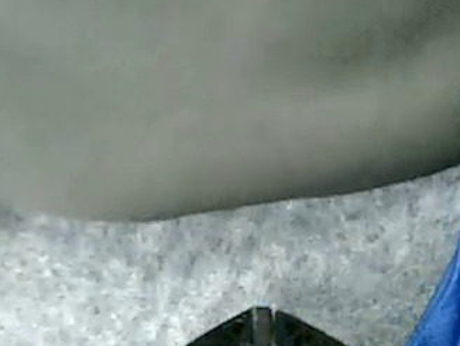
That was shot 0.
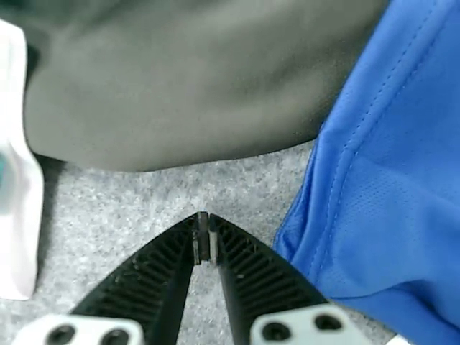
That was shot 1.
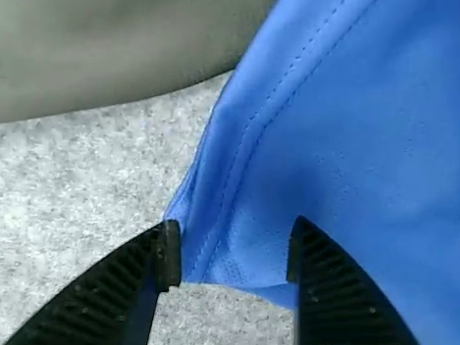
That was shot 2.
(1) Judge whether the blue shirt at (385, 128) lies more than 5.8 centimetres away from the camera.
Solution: Yes.
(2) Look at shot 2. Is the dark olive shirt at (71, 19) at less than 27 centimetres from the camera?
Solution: Yes.
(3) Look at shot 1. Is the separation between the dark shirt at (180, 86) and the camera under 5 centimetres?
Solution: No.
